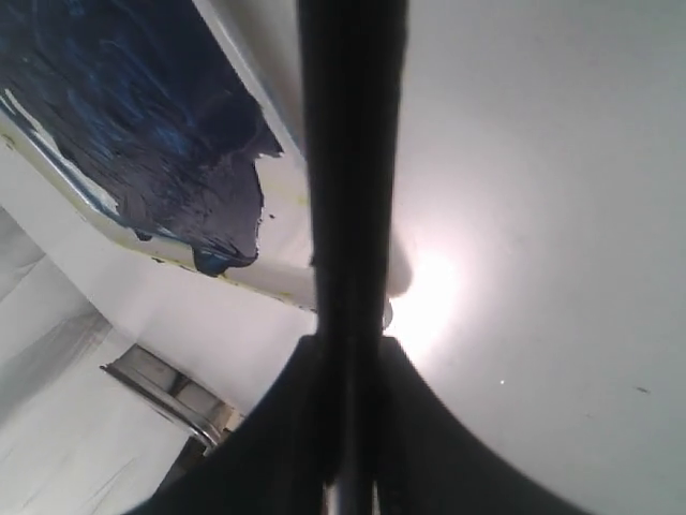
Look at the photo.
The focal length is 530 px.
### Straight-line distance, the surface at column 518, row 356 to the surface at column 524, row 225, in m? Number only.
0.079

### Need depth of the surface at column 558, row 265 from the camera. (Unit: m) Number only.
0.153

### is the surface at column 249, row 76 behind the surface at column 286, row 348 depth-wise
Return a boolean.
false

